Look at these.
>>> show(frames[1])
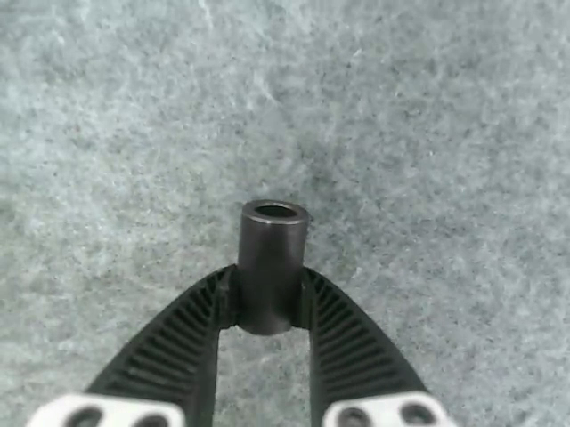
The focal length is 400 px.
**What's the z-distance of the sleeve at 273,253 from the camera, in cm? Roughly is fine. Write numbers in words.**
eleven centimetres

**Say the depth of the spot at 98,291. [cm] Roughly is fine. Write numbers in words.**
fourteen centimetres

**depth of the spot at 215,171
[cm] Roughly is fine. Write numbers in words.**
fourteen centimetres

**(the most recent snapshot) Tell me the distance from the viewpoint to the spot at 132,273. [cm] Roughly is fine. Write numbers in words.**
fourteen centimetres

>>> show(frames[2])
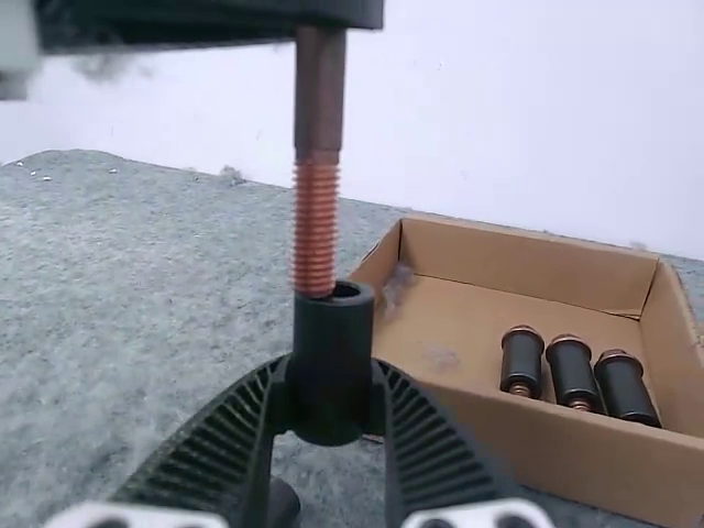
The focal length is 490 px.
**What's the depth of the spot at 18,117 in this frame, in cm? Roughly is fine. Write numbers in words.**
sixty-three centimetres

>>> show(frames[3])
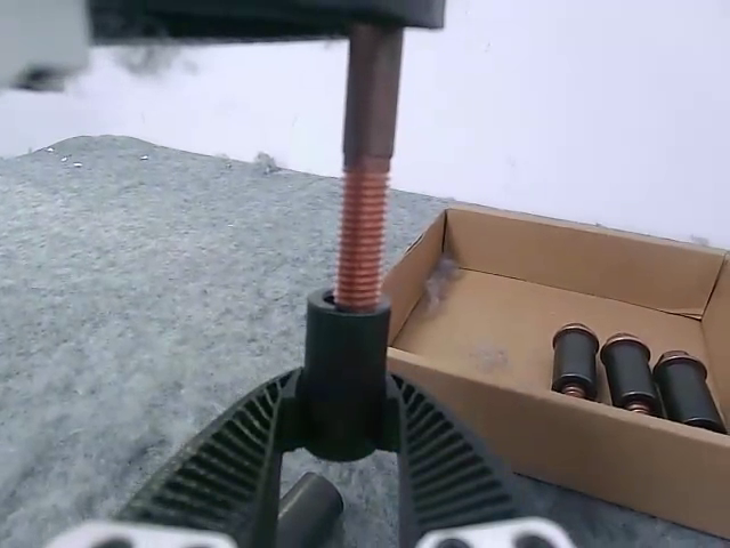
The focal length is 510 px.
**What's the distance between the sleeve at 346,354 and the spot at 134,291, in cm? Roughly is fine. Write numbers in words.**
twenty-five centimetres

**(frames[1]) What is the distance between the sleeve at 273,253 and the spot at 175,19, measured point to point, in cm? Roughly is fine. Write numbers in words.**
eight centimetres

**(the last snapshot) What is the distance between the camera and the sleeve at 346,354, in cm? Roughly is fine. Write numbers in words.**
eleven centimetres

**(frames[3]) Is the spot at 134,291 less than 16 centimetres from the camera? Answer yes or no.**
no

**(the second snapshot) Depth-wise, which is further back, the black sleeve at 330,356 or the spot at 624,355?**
the spot at 624,355

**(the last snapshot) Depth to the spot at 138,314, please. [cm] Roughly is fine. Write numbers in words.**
thirty centimetres

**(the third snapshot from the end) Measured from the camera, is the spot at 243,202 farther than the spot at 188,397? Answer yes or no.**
yes

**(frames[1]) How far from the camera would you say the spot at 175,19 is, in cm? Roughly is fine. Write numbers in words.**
thirteen centimetres

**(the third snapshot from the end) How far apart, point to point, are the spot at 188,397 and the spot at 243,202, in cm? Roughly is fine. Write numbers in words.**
seven centimetres

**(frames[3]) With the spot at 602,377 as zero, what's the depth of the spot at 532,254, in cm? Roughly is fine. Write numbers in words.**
eight centimetres

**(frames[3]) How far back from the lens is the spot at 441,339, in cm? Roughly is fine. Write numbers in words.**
twenty-eight centimetres

